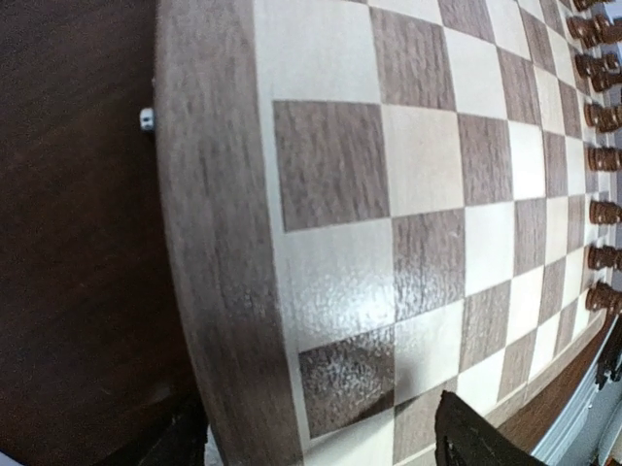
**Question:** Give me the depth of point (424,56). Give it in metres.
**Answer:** 0.085 metres.

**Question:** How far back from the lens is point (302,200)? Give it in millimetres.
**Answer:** 75 millimetres.

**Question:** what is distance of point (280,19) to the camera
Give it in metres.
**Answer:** 0.067 metres.

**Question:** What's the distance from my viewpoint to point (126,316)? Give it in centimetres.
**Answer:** 8.2 centimetres.

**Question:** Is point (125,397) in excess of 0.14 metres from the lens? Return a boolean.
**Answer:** False

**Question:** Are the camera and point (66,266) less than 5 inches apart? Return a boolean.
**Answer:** True

